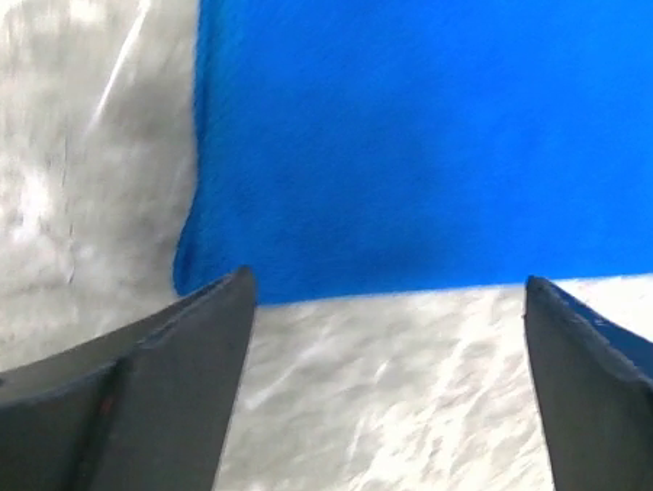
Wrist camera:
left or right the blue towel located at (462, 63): right
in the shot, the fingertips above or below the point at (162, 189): below
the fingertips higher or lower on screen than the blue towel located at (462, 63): lower
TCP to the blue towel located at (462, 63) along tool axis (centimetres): 9.9
